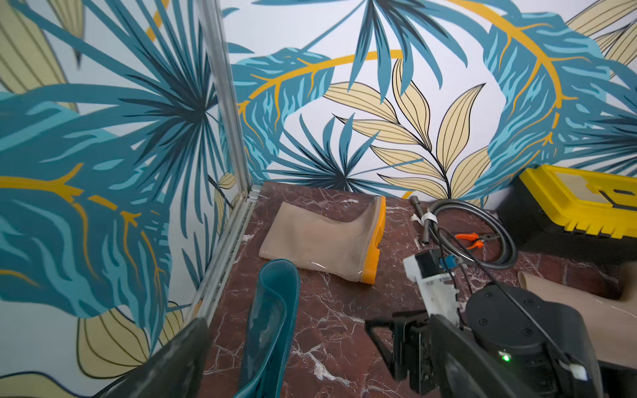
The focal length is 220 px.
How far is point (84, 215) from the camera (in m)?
0.249
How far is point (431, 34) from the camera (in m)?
0.440
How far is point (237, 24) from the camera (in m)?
0.449
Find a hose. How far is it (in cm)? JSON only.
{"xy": [507, 259], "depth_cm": 58.4}
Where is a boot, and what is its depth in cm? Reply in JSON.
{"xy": [326, 245], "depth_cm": 53.8}
